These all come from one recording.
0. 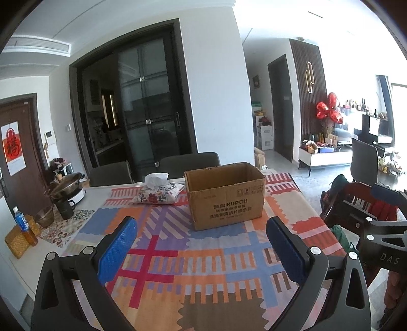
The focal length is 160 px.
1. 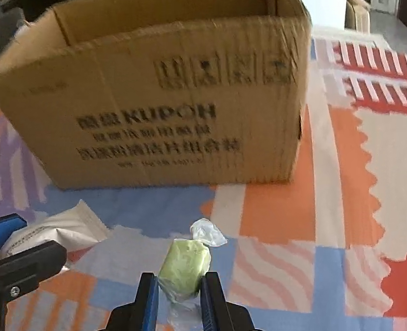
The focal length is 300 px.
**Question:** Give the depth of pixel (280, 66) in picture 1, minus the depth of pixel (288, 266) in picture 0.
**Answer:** 98 mm.

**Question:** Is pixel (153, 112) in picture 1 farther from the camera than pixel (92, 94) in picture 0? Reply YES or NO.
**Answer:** NO.

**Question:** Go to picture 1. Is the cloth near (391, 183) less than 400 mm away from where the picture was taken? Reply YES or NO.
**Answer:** YES.

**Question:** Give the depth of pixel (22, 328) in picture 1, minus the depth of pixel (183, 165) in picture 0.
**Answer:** -733 mm.

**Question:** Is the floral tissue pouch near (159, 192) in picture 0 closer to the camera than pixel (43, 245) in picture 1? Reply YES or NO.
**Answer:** NO.

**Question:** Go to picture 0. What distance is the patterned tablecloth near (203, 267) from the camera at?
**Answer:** 345 mm.

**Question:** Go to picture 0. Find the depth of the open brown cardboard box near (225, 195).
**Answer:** 429 mm.

